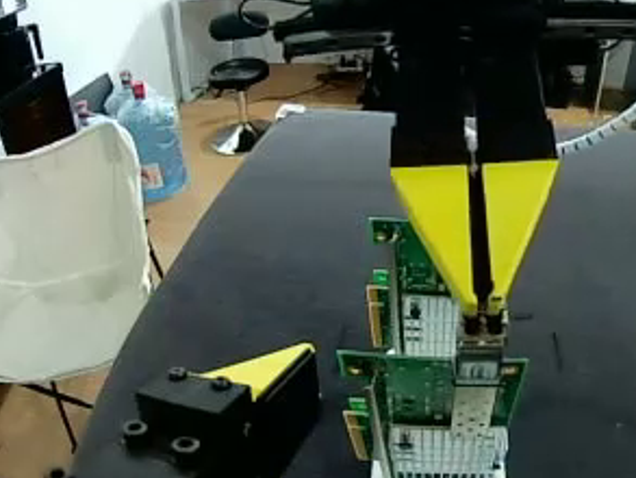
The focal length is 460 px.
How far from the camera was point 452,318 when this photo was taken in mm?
234

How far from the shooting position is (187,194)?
2005mm

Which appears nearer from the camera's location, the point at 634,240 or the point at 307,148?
the point at 634,240

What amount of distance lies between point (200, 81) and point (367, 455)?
308.0 cm

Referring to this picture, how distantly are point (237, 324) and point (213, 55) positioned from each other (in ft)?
9.74

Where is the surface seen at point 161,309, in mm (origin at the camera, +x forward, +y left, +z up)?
(396, 145, -64)

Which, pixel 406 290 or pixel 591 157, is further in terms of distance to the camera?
pixel 591 157

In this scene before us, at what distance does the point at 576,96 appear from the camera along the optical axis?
7.689 feet

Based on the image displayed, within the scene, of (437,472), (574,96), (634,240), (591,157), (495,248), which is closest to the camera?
(495,248)

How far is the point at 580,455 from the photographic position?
0.773 feet

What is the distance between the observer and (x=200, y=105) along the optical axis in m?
2.81

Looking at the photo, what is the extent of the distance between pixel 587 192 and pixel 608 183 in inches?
1.61

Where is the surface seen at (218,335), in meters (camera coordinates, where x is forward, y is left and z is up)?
(0.366, 0.086, -0.078)

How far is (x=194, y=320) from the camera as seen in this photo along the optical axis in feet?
1.25

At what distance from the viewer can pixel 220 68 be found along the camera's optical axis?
2.14 m

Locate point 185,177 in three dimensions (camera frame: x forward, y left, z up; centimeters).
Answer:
(204.8, 62.6, 26.0)

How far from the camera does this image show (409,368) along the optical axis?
0.15m

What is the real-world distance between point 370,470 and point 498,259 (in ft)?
0.69

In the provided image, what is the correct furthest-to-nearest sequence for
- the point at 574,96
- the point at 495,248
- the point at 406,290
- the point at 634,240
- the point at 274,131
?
the point at 574,96, the point at 274,131, the point at 634,240, the point at 406,290, the point at 495,248

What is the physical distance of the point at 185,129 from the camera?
100.28 inches

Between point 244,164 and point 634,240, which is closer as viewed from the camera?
point 634,240

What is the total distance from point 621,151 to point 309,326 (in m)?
0.47

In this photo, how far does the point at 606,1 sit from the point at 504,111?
0.213 ft
